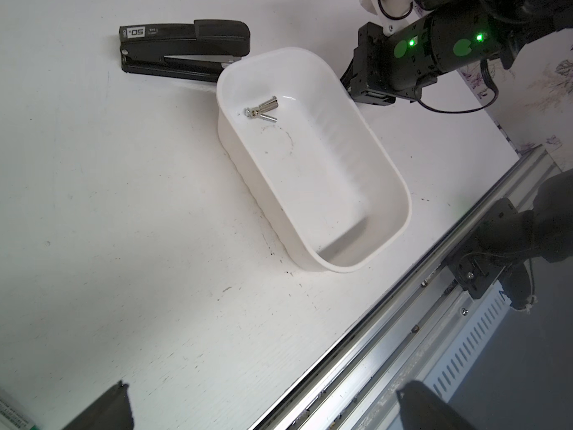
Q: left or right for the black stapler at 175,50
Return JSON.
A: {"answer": "left"}
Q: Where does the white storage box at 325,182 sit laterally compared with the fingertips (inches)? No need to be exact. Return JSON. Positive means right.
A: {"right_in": 3}
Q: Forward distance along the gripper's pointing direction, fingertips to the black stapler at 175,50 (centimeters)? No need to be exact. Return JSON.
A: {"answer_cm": 32}
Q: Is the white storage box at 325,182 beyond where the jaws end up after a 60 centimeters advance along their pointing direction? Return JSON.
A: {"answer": false}
